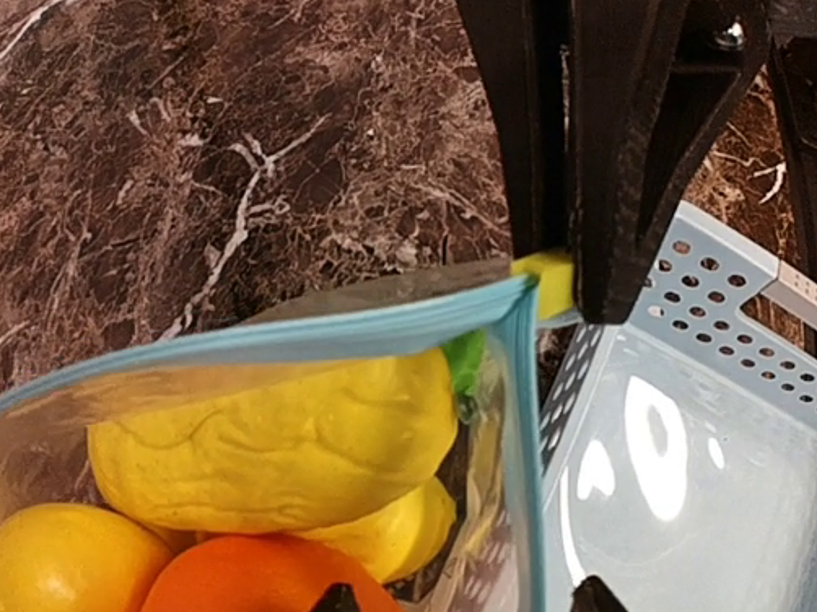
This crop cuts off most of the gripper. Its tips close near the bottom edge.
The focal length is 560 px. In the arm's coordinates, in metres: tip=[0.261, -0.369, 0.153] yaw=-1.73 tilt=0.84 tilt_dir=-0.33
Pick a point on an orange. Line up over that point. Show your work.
Orange: at (230, 599)
Going straight down, the gripper lands at: (404, 566)
Gap right in the image: about -0.048 m
Gap up in the image: about -0.003 m
Image right, in the arm's axes = (cos(yaw), sin(yaw)) = (cos(-1.73), sin(-1.73)) = (-0.159, -0.987)
Image up, in the arm's axes = (-sin(yaw), cos(yaw)) = (0.987, -0.159)
Move = gap right * image right + gap up * image up = -0.048 * (-0.159, -0.987) + (-0.003) * (0.987, -0.159) = (0.005, 0.048) m
Target = tip + move = (0.261, -0.369) + (0.005, 0.048) = (0.266, -0.321) m
Distance to move = sqrt(0.005^2 + 0.048^2) = 0.048 m
Lined up already (within 0.02 m)? 0.048 >= 0.02, so no
